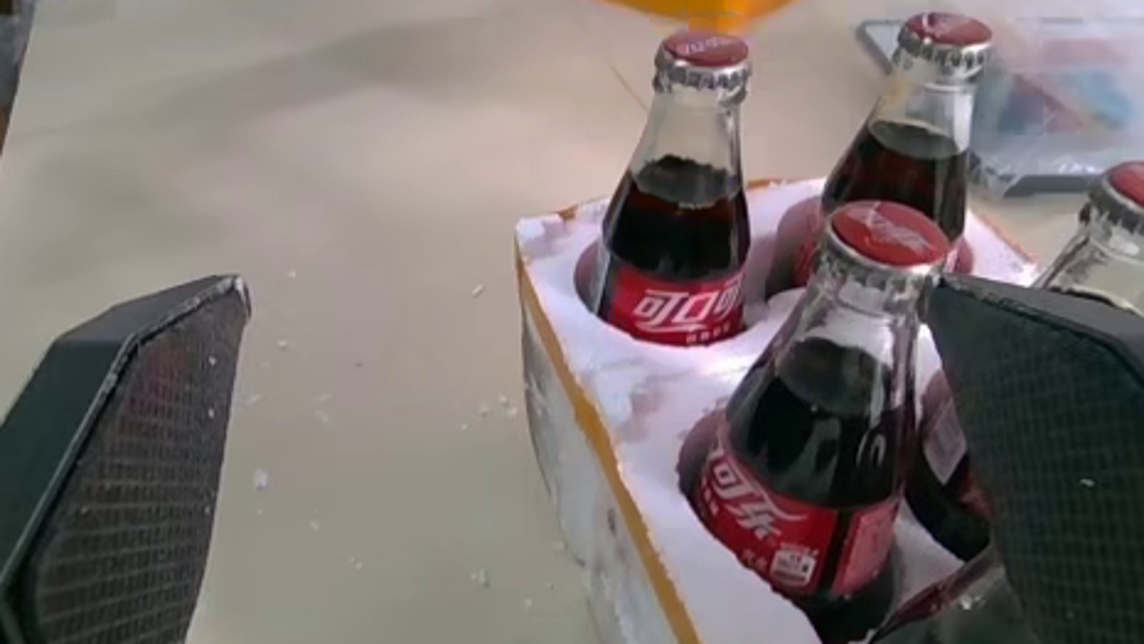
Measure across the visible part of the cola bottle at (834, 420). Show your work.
Physical span ≈ 4.3 cm
Edge pixels: (728, 403), (910, 432)
Apparent span = √((910 − 728)² + (432 − 403)²) = 184 px
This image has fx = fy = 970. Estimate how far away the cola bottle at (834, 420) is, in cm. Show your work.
Depth = focal length × physical span ÷ apparent span = 970 × 4.3 ÷ 184 = 22.7 cm
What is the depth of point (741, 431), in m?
0.25
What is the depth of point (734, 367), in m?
0.30
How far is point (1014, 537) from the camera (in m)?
0.08
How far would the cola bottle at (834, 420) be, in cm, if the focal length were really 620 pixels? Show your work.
Depth = focal length × physical span ÷ apparent span = 620 × 4.3 ÷ 184 = 14.5 cm
